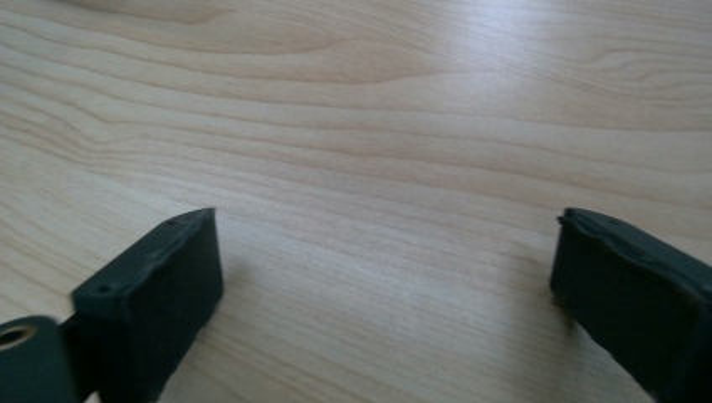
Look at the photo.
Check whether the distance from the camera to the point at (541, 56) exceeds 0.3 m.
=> No.
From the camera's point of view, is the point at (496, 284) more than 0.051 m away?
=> Yes.
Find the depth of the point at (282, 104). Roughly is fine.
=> The distance between the lens and the point at (282, 104) is 0.13 m.
